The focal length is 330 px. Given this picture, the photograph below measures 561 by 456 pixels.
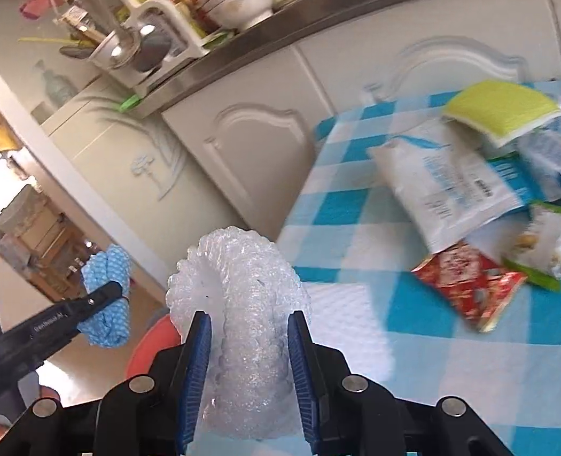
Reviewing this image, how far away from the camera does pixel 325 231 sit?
345mm

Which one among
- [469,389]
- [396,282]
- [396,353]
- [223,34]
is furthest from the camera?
[223,34]

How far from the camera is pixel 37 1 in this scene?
1.641ft

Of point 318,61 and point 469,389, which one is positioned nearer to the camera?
point 469,389

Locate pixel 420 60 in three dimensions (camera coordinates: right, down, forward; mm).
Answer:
(209, -245, 406)

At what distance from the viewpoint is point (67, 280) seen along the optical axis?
2.337 meters

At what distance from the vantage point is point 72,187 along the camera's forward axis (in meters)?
0.602

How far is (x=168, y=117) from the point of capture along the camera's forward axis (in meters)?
0.720

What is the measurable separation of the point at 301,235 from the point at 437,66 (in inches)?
12.78

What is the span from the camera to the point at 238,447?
0.695 ft

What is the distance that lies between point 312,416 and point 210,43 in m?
0.604

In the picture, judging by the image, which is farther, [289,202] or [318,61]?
[289,202]

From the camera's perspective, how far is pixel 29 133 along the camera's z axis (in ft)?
1.706

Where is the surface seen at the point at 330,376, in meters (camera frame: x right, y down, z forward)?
(0.014, 0.040, 0.083)

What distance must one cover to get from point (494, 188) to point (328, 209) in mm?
185

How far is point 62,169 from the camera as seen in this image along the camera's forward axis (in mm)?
583

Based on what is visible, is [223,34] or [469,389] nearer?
[469,389]

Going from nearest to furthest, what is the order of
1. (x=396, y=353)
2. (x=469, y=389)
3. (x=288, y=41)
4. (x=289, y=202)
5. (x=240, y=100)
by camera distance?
(x=469, y=389) < (x=396, y=353) < (x=288, y=41) < (x=240, y=100) < (x=289, y=202)

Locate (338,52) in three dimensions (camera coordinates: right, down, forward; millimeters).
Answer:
(94, -271, 453)

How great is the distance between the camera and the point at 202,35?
542mm

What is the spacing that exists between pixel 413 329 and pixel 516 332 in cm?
7.9

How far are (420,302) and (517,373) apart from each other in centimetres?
9.6

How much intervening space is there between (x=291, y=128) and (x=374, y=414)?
59.3 cm
